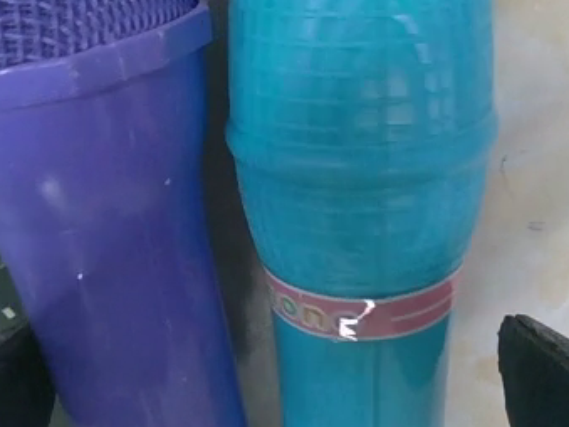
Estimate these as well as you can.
> Checking: how far is pixel (88, 264) from my camera right now, in m?
I'd say 0.110 m.
> Depth comparison between pixel (501, 71) and pixel (138, 325): which is farther?
I'd go with pixel (501, 71).
> Camera-to-pixel (460, 86) range, in m?
0.105 m, roughly.
> In the actual world, pixel (309, 202) is how far from pixel (138, 325), in m?
Looks like 0.034 m.
> How far from the camera would you say pixel (430, 195) is, in m?
About 0.110 m.
> Can you tell how far pixel (331, 266) is from the camera, in m?
Maybe 0.116 m.
